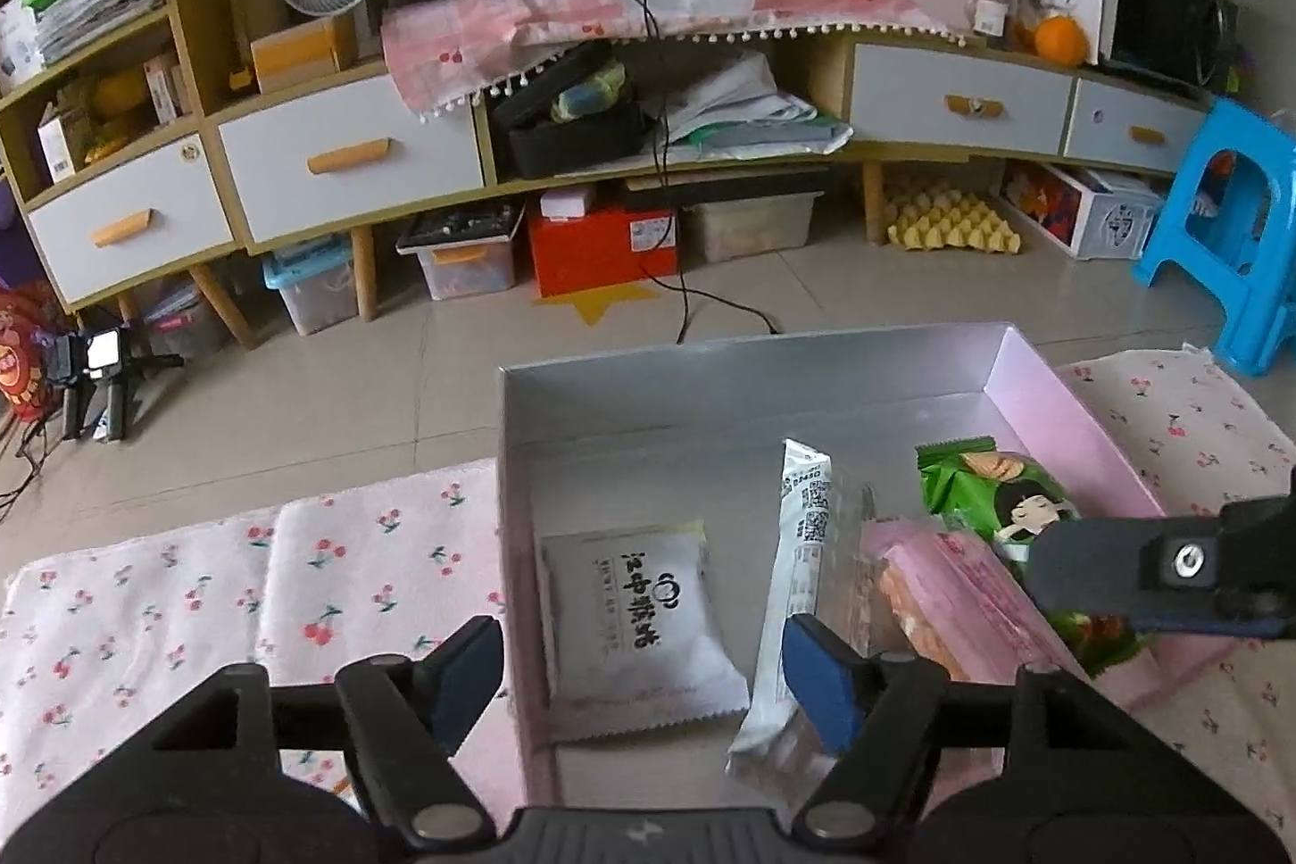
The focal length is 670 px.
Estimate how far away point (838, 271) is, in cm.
101.9
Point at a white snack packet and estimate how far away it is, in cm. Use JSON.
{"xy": [640, 626], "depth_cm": 21.0}
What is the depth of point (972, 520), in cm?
21.8
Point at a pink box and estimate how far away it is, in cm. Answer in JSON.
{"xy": [1086, 424], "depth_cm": 24.6}
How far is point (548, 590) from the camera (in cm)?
22.7
